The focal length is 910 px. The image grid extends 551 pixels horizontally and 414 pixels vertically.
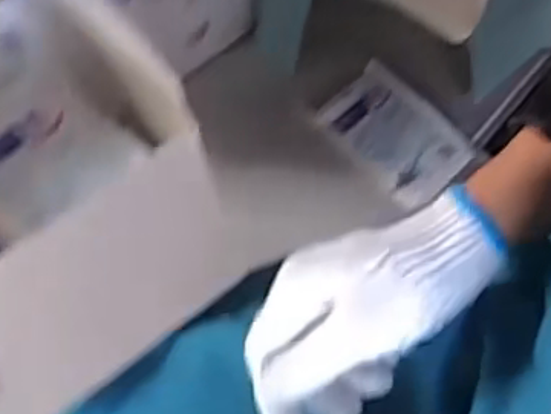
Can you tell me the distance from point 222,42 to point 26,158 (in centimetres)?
56.0

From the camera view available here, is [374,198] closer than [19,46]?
No

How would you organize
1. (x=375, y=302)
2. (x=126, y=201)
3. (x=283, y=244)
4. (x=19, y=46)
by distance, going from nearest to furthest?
1. (x=375, y=302)
2. (x=126, y=201)
3. (x=19, y=46)
4. (x=283, y=244)

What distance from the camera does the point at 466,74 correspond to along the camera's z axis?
121.7cm

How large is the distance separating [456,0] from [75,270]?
457mm

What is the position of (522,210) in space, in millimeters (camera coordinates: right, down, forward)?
(130, 2, 473)

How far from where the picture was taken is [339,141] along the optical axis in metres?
1.207

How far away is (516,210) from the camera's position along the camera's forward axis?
0.472m

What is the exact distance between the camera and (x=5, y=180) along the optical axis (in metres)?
0.688

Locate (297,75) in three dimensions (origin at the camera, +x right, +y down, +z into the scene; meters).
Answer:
(0.031, -0.180, 1.258)

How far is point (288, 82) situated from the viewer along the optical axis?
125.9 centimetres

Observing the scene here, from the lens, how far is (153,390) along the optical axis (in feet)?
1.748

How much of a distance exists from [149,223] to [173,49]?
62.8 centimetres

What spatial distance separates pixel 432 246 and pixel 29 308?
262 millimetres

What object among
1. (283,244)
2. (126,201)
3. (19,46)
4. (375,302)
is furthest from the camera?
(283,244)

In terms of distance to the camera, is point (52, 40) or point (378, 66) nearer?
point (52, 40)

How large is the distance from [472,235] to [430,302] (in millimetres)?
41

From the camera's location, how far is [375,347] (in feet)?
1.520

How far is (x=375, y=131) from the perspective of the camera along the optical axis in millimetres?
1207

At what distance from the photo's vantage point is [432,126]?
3.909 ft

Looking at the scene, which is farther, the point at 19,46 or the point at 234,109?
the point at 234,109

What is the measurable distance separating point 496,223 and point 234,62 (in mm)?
813

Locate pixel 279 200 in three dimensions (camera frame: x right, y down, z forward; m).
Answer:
(0.005, -0.009, 1.147)
